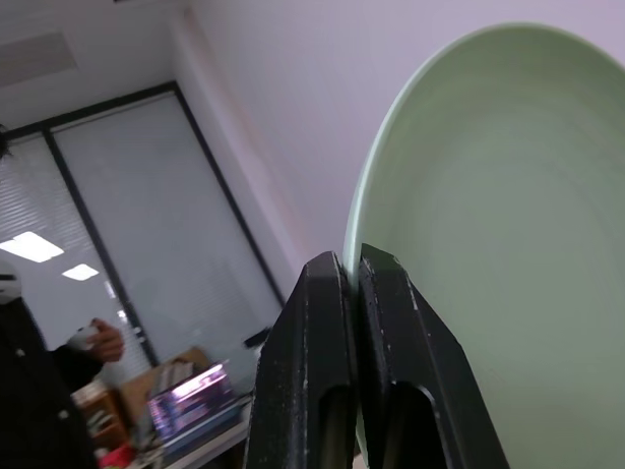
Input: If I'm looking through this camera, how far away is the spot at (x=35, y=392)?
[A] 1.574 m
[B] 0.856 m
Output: B
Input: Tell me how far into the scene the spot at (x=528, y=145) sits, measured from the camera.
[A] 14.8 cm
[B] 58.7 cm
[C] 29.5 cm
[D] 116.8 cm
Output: A
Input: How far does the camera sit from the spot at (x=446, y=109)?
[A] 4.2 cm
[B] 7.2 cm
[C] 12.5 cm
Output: C
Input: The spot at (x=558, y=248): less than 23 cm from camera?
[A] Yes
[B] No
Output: A
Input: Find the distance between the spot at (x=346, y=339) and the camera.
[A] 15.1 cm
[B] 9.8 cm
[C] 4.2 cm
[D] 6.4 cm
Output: D
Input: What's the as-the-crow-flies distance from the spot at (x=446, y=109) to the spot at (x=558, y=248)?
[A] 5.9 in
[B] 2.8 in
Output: B
